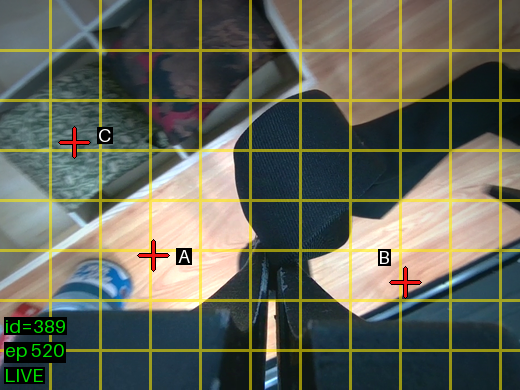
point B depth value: 38.8 cm
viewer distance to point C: 23.0 cm
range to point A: 37.3 cm
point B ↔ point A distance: 27.9 cm
